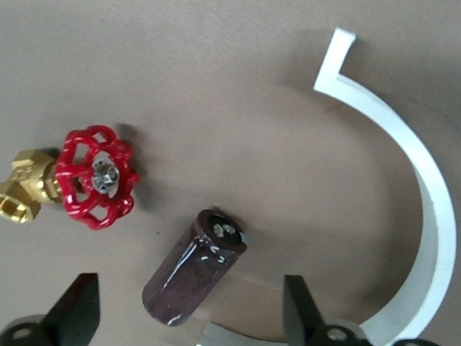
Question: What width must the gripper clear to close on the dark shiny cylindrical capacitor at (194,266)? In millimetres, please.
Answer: 28

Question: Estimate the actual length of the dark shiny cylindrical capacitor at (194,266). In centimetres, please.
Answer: 6.6

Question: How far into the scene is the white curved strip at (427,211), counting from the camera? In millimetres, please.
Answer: 174

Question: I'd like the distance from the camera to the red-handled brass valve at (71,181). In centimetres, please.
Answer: 17.3

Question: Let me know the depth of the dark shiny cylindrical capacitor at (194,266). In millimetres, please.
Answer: 190

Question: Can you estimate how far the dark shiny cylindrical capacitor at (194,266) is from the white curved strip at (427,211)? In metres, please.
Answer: 0.111

